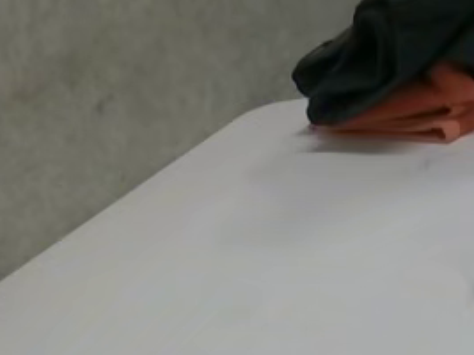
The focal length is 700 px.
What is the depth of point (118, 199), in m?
0.824
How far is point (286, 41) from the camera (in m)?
1.061
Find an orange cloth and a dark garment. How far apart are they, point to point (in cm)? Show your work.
Orange cloth: at (442, 103), depth ≈ 58.4 cm
Dark garment: at (455, 15), depth ≈ 55.9 cm
Offset in the image plane ≈ 7.0 cm
Depth offset = 58.4 - 55.9 = 2.5 cm
Distance = √(offset in the image plane² + depth offset²) = √(7.0² + 2.5²) = 7.4 cm
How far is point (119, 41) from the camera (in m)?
0.839
